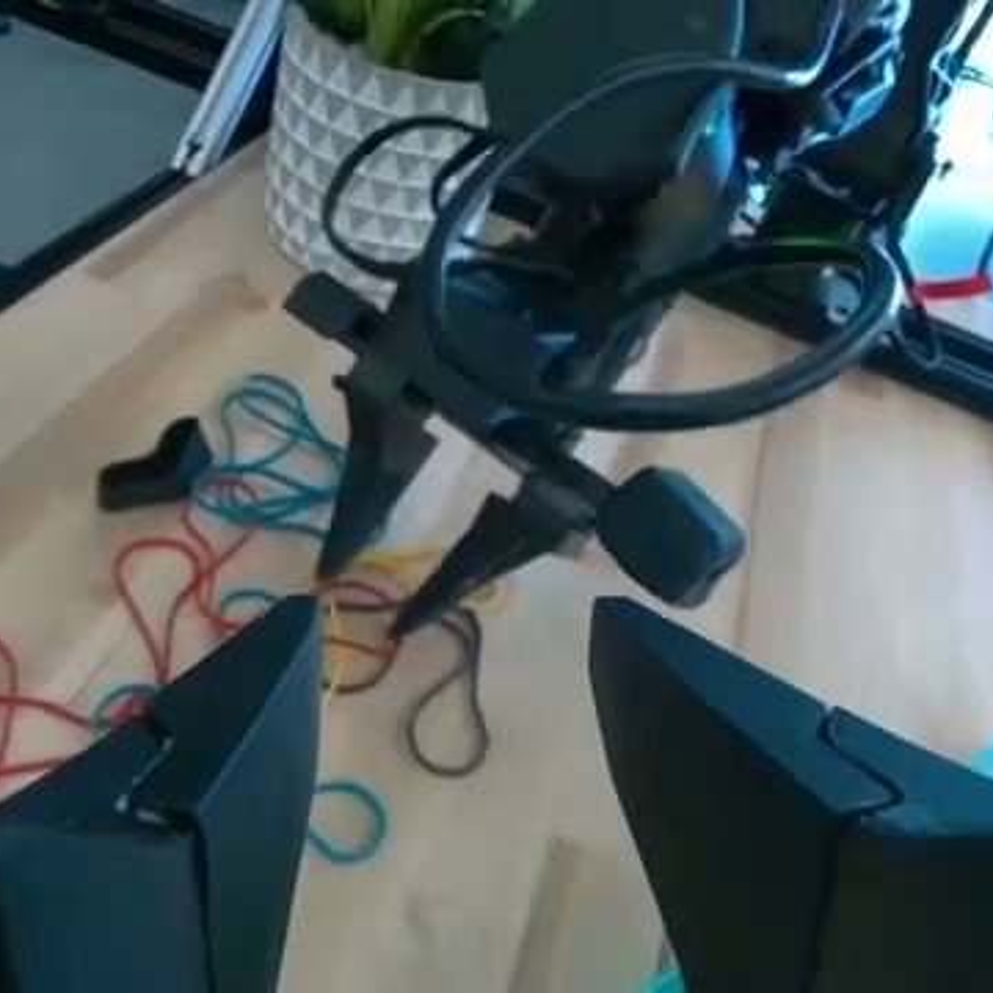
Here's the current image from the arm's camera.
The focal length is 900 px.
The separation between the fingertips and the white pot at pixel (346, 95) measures 39.0 cm.
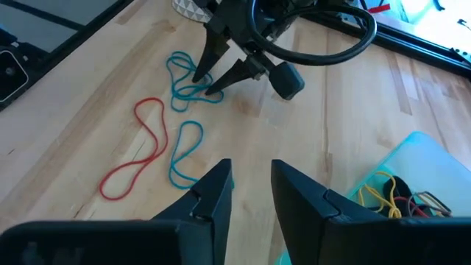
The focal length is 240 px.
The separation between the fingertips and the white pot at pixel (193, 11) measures 39.0 cm.
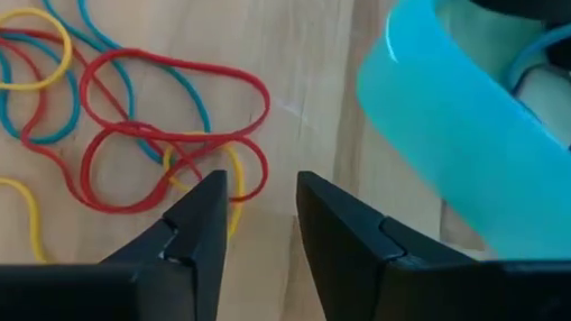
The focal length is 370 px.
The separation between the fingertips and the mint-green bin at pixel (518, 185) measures 6.8 cm.
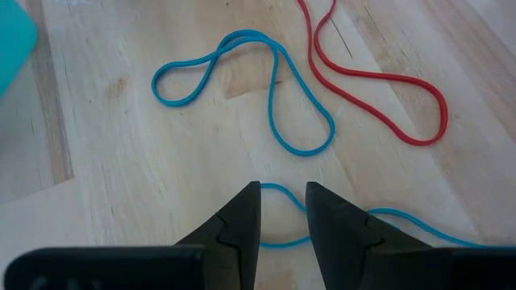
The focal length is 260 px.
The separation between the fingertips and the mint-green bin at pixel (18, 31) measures 17.2 cm.
